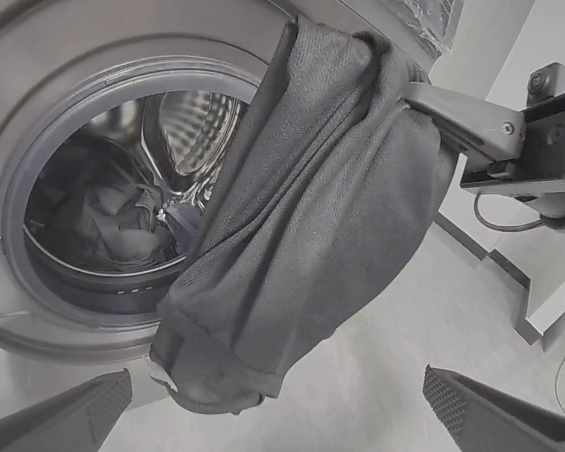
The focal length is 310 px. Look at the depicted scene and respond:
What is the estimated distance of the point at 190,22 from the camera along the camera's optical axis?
18.9 cm

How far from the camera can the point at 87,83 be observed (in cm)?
17.2

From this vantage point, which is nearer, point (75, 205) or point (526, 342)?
point (75, 205)

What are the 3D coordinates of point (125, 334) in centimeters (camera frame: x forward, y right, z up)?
(36.3, -20.2, -14.2)

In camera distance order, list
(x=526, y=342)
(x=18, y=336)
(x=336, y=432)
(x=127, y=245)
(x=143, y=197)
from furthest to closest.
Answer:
(x=526, y=342) → (x=336, y=432) → (x=143, y=197) → (x=127, y=245) → (x=18, y=336)

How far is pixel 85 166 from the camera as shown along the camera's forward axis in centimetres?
48.3

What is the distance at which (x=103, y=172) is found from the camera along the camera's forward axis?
50.4cm

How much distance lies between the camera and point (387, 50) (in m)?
0.141

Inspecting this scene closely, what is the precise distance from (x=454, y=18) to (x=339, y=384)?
862mm

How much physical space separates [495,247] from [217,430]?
2622 millimetres

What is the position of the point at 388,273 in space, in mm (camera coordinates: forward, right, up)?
(189, 66, -30)

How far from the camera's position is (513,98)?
1.849m

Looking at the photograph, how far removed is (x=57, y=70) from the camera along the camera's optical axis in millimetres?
157

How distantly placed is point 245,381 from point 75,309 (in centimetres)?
23.3

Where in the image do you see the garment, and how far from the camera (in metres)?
(307, 212), 0.157 metres

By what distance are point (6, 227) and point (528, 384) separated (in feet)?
6.241

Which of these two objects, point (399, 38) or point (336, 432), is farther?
point (336, 432)

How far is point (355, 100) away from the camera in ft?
0.481
